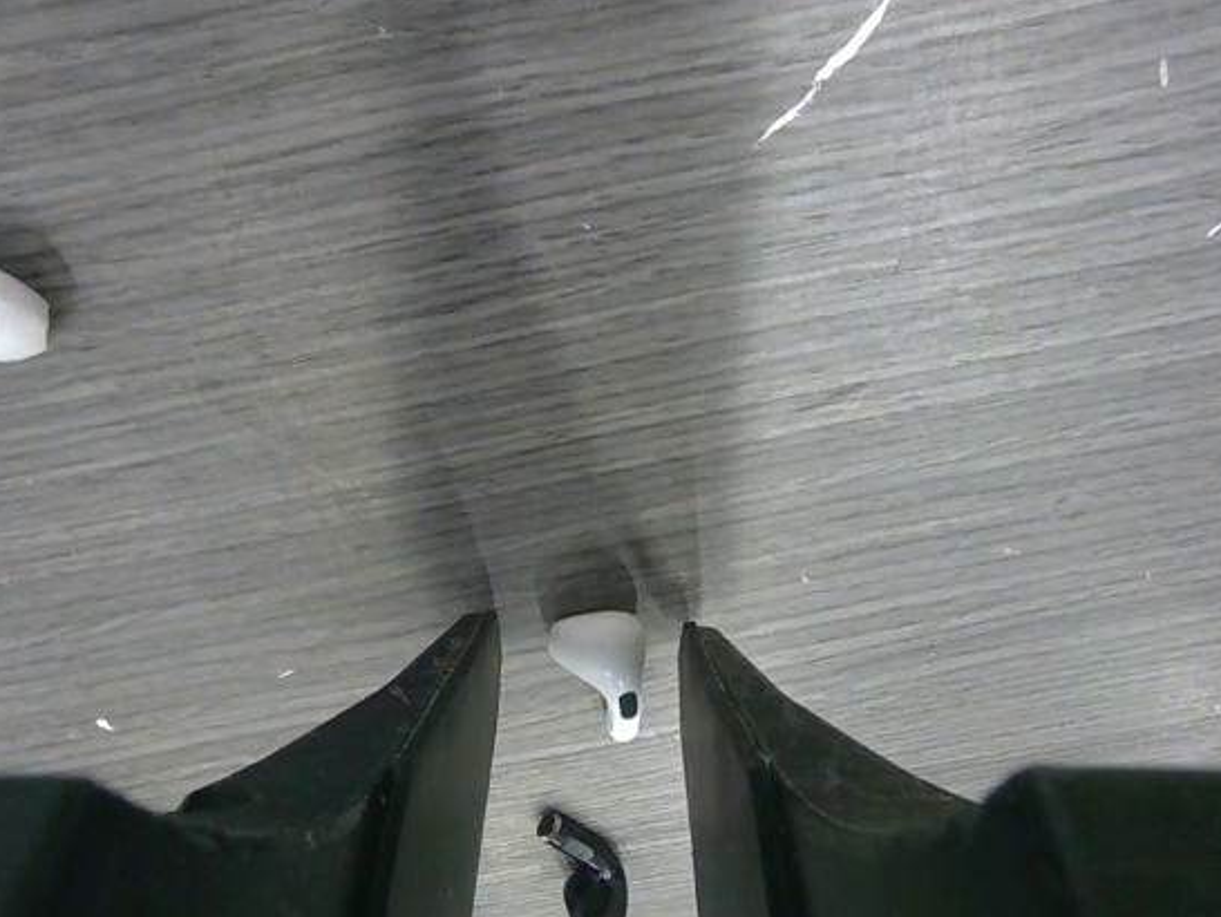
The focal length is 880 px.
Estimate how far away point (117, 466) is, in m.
0.128
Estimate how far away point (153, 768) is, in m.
0.167
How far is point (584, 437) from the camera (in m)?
0.131
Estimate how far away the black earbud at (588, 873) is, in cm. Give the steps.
True size: about 1.2 cm
Edges: (565, 883), (618, 862)
Apparent size = sqrt((618 - 565)^2 + (883 - 862)^2) = 57 px
Depth = focal length * true size / apparent size = 880 * 1.2 / 57 = 18.5 cm
